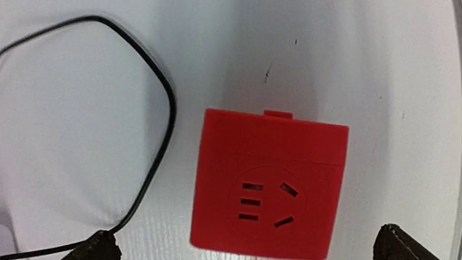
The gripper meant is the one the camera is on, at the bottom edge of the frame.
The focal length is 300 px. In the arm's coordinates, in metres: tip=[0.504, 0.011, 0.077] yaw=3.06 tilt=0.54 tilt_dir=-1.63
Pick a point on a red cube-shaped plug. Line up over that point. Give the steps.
Red cube-shaped plug: at (269, 168)
Where the gripper would land: (246, 232)
Error right in the image ≈ 0.010 m
Error up in the image ≈ 0.027 m
Image right, in the arm's axes = (cos(yaw), sin(yaw)) = (cos(3.06), sin(3.06)) = (-0.997, 0.082)
Image up, in the arm's axes = (-sin(yaw), cos(yaw)) = (-0.082, -0.997)
Move = error right × image right + error up × image up = 0.010 × (-0.997, 0.082) + 0.027 × (-0.082, -0.997) = (-0.012, -0.026) m
Target = tip + move = (0.504, 0.011) + (-0.012, -0.026) = (0.492, -0.015) m
Distance to move = √((-0.012)² + (-0.026)²) = 0.029 m
Lined up to begin with (within 0.02 m)? 0.029 ≥ 0.02, so no
